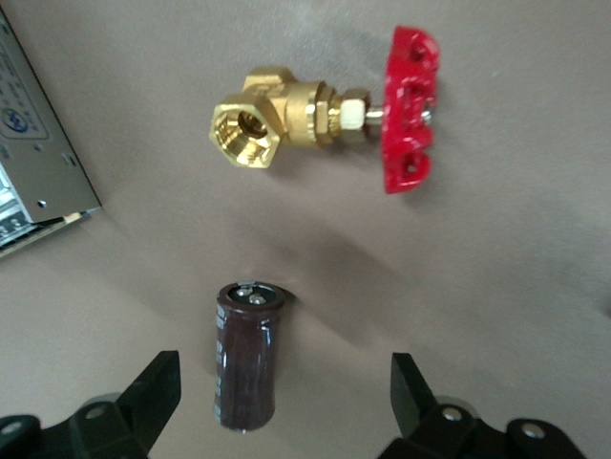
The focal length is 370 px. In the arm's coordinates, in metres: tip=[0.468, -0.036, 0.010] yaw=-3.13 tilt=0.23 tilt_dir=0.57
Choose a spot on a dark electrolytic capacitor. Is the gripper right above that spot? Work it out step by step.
Dark electrolytic capacitor: at (249, 306)
Where the gripper would land: (294, 352)
Gap right in the image ≈ -0.015 m
Gap up in the image ≈ 0.032 m
Image right, in the arm's axes = (cos(yaw), sin(yaw)) = (cos(-3.13), sin(-3.13)) = (-1.000, -0.012)
Image up, in the arm's axes = (-sin(yaw), cos(yaw)) = (0.012, -1.000)
Move = gap right × image right + gap up × image up = -0.015 × (-1.000, -0.012) + 0.032 × (0.012, -1.000) = (0.015, -0.032) m
Goal = tip + move = (0.468, -0.036) + (0.015, -0.032) = (0.483, -0.068) m
Length of the move = √(0.015² + (-0.032)²) = 0.035 m
Lined up (within 0.02 m)? 0.035 ≥ 0.02, so no
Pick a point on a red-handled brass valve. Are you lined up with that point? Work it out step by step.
Red-handled brass valve: at (279, 110)
Where the gripper would land: (294, 352)
Gap right in the image ≈ 0.006 m (as if seen from straight overhead; perspective puts the point's pixel left of the landing spot)
Gap up in the image ≈ 0.110 m
Image right, in the arm's axes = (cos(yaw), sin(yaw)) = (cos(-3.13), sin(-3.13)) = (-1.000, -0.012)
Image up, in the arm's axes = (-sin(yaw), cos(yaw)) = (0.012, -1.000)
Move = gap right × image right + gap up × image up = 0.006 × (-1.000, -0.012) + 0.110 × (0.012, -1.000) = (-0.005, -0.110) m
Goal = tip + move = (0.468, -0.036) + (-0.005, -0.110) = (0.463, -0.146) m
Length of the move = √((-0.005)² + (-0.110)²) = 0.110 m
Lined up (within 0.02 m)? 0.110 ≥ 0.02, so no
